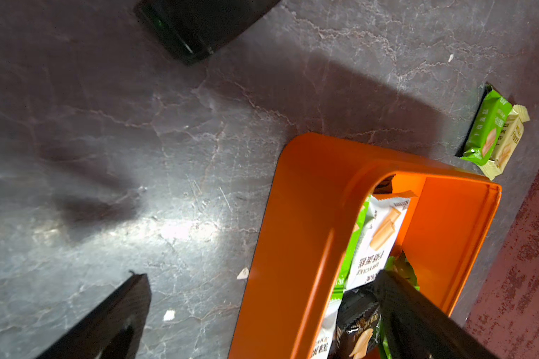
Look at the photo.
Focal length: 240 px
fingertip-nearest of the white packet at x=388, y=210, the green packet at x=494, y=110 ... The white packet.
